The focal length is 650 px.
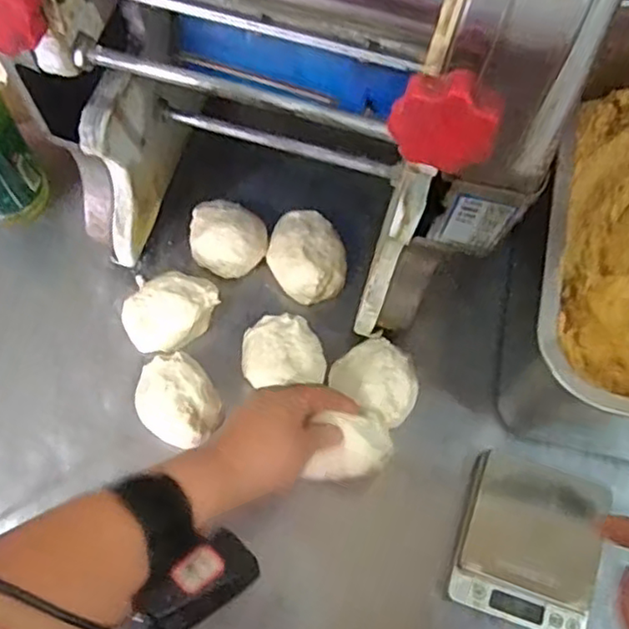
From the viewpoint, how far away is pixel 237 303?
59.8 cm

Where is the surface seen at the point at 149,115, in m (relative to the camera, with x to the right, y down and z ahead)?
(-0.126, -0.147, 0.506)

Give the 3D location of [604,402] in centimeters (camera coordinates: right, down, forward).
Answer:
(18.9, 6.0, 44.6)

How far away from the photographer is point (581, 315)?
46.6 centimetres

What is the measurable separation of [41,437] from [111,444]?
0.059 meters

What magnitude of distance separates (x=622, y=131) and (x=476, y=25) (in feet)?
1.175

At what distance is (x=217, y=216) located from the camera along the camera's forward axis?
0.582 meters

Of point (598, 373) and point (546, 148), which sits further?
point (598, 373)

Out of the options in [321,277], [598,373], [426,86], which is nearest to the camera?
[426,86]

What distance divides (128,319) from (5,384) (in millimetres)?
123

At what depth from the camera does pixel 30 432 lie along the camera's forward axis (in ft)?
1.730

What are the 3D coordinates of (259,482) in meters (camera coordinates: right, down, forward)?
(-0.037, 0.111, 0.418)

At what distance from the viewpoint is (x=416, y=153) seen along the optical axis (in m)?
0.305

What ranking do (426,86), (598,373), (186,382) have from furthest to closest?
(186,382) → (598,373) → (426,86)

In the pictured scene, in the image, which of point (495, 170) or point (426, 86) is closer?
point (426, 86)

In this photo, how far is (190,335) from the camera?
1.839ft

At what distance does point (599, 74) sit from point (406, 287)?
0.868 feet

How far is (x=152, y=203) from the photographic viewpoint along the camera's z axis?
572 millimetres

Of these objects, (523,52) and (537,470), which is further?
(537,470)

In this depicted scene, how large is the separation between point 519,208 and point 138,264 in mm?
343

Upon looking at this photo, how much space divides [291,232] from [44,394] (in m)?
0.259

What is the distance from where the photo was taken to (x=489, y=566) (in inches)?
19.50

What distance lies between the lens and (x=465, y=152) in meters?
0.299
